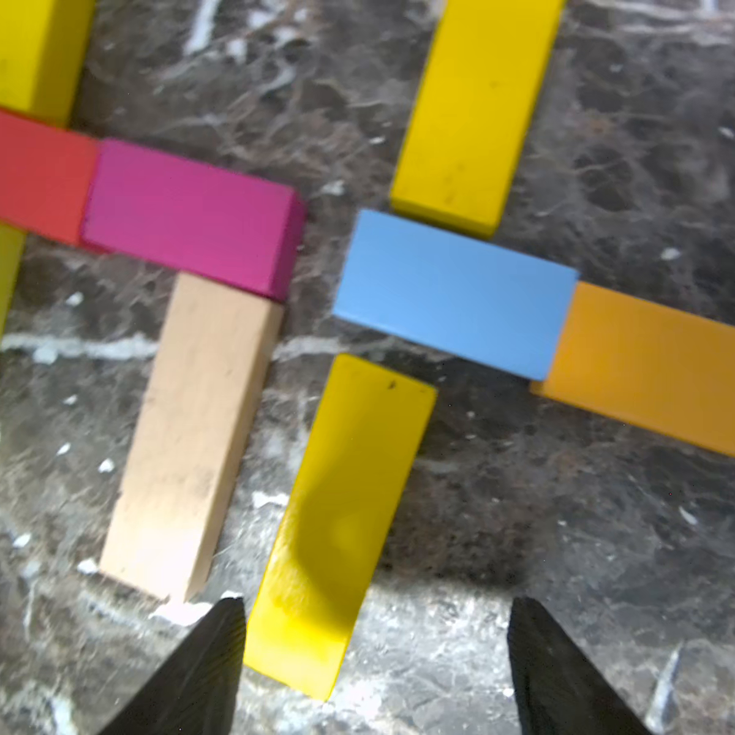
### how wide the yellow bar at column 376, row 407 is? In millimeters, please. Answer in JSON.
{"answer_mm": 29}

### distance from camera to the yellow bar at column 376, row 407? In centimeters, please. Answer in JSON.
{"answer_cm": 11.4}

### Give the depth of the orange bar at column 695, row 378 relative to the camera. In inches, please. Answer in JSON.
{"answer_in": 4.1}

